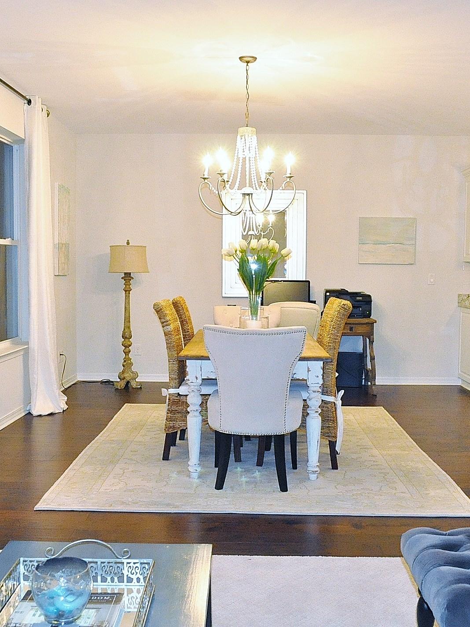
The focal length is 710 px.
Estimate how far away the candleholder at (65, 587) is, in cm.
165.4
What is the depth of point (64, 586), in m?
1.59
